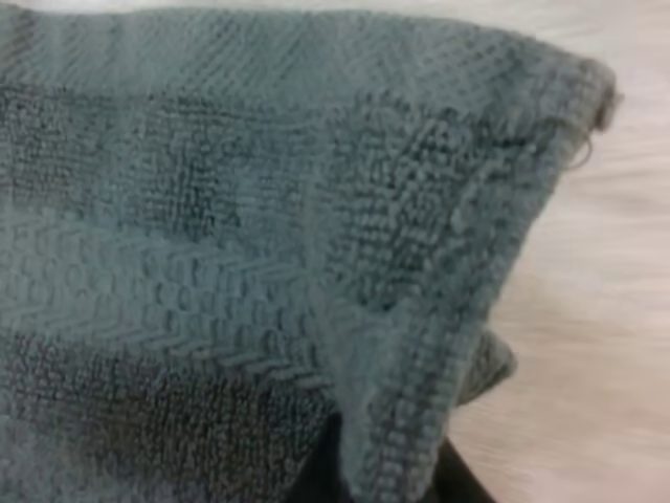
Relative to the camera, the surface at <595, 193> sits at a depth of 16.5 cm.
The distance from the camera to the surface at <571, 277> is 17.0 cm.
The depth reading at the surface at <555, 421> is 18.0 cm.
